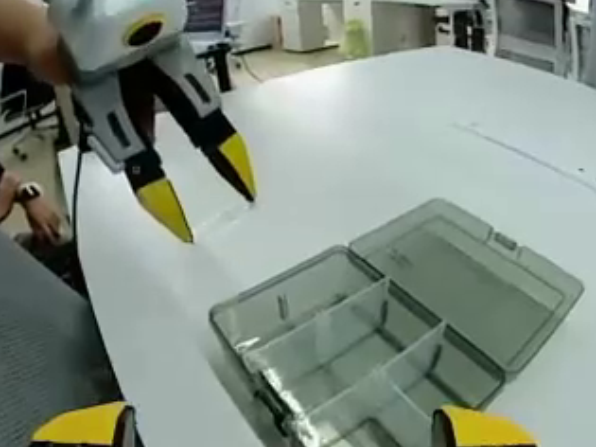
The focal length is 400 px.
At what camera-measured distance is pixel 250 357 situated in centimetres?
22.0

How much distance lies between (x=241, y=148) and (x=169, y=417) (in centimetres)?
19.5

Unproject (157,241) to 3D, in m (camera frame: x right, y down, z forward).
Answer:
(-0.151, 0.019, 0.415)

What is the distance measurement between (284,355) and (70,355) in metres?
0.19

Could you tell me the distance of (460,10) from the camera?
11.250 feet

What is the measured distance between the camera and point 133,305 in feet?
1.10

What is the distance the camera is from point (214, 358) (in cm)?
28.3

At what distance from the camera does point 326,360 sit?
0.897 ft

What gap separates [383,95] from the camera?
75.1 cm

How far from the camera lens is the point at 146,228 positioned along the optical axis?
0.44m

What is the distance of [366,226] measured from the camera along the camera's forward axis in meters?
0.41

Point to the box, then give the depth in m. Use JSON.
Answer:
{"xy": [362, 351], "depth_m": 0.279}

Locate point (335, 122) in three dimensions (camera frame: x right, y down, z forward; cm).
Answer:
(6.4, -16.8, 64.8)

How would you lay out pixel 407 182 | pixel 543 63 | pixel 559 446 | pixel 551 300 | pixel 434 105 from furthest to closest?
pixel 543 63 → pixel 434 105 → pixel 407 182 → pixel 551 300 → pixel 559 446

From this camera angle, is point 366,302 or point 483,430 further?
point 366,302

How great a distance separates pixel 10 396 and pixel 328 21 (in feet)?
16.64

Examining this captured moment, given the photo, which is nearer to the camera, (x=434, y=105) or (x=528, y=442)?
(x=528, y=442)

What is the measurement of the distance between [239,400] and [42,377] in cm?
15.0
